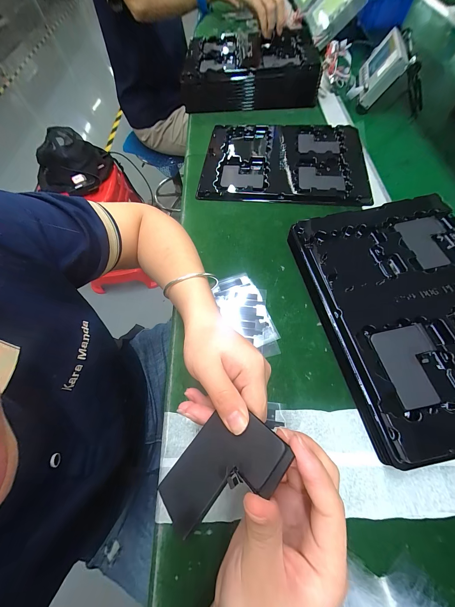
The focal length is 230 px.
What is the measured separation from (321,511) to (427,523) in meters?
0.169

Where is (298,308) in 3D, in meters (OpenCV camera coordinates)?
(0.094, 0.006, 0.303)

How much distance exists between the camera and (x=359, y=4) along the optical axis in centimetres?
58.8

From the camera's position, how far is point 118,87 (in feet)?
2.621

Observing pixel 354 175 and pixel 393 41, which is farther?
pixel 393 41

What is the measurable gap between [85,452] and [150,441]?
19.8 cm

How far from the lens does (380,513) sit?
0.680ft

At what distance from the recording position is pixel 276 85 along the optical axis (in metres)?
0.520

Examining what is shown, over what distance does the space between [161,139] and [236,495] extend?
1.155 meters

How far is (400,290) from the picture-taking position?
26.1cm

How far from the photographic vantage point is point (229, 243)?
0.362 meters

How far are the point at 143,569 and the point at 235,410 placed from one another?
431 millimetres

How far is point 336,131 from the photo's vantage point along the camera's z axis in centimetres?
46.1

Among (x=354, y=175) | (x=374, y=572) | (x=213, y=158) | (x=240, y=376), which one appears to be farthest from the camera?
(x=213, y=158)

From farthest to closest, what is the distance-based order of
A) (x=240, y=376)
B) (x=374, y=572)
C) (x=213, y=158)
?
(x=213, y=158) > (x=374, y=572) > (x=240, y=376)

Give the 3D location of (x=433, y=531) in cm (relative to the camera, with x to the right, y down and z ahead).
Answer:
(18.0, 19.9, 19.9)

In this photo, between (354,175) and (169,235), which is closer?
(169,235)

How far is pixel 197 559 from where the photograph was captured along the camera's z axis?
0.201m

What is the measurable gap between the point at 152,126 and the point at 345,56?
0.664 m

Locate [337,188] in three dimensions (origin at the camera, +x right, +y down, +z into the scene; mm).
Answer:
(187, -195, 386)

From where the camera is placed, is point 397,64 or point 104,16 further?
point 104,16

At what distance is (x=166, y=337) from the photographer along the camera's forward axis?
53.3cm
